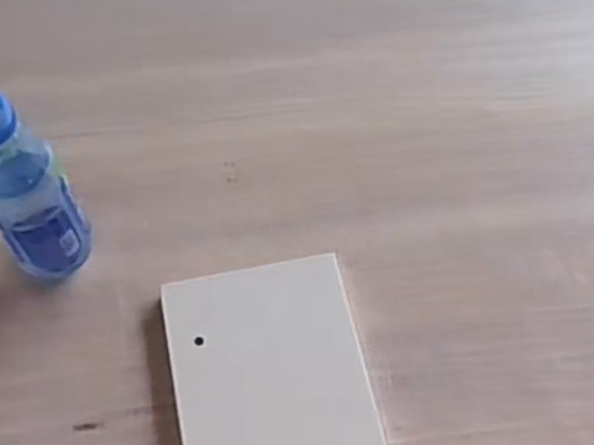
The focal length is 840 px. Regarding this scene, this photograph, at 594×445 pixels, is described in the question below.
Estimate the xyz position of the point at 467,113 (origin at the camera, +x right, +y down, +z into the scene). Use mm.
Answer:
(162, -103, 797)

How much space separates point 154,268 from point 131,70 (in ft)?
0.69

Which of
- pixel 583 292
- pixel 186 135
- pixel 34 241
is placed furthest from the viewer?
pixel 186 135

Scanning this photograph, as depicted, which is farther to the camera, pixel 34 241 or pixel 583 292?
pixel 583 292

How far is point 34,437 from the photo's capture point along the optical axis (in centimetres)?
63.8

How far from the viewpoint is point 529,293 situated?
0.70m

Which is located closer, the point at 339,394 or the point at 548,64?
the point at 339,394

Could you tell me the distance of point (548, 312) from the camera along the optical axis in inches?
27.31

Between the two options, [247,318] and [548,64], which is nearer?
[247,318]

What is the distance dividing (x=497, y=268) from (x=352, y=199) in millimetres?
142

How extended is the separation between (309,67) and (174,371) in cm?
34.0

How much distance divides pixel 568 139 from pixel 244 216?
30.4 centimetres

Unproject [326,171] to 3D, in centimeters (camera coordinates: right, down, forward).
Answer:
(2.7, -4.7, 77.7)

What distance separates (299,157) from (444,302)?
0.627ft

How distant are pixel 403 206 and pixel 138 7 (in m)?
0.34

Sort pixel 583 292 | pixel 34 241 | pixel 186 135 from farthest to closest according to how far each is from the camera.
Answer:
pixel 186 135 > pixel 583 292 > pixel 34 241

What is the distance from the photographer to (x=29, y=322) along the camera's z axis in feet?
2.26

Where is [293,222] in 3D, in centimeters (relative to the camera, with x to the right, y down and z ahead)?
(-0.3, 0.0, 74.9)

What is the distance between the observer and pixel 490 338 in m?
0.69

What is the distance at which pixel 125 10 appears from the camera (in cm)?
83.8

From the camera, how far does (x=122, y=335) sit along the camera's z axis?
0.68m

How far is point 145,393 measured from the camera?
2.164 feet

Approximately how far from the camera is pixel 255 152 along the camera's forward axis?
777 millimetres
